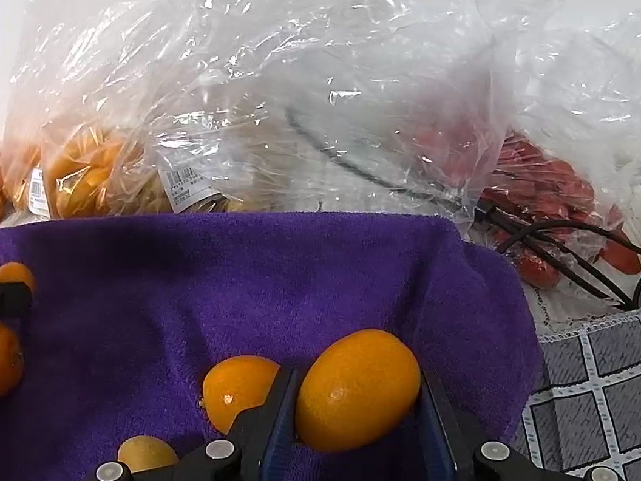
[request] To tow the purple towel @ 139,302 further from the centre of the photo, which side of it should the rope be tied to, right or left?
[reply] left
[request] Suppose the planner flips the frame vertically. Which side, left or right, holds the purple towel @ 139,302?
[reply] left
